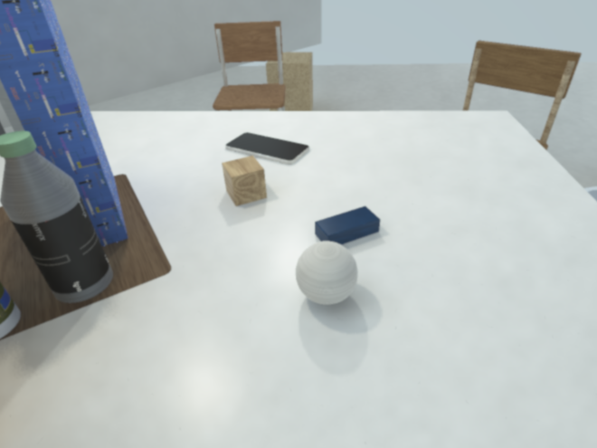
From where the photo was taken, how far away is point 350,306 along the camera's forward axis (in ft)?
1.363

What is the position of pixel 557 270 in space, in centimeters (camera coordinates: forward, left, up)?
(44.7, -30.3, -5.4)

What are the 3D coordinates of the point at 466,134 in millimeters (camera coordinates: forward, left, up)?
(753, -335, 179)

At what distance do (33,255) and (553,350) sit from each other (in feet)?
1.708

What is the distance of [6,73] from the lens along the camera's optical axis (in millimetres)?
369

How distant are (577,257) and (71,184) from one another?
22.78 inches

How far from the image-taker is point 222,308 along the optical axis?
420mm

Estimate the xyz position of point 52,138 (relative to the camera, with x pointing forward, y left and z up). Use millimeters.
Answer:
(416, 269, 94)

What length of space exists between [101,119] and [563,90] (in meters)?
1.746

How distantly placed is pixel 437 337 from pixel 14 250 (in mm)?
537

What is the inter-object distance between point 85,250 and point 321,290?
25.6cm

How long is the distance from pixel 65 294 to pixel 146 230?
0.138 m

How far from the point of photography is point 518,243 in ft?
1.599

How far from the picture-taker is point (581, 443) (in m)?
0.300

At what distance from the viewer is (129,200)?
1.972ft

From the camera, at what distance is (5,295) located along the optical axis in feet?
1.315

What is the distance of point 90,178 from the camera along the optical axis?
0.458m

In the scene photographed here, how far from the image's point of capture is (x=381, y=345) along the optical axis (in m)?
0.376
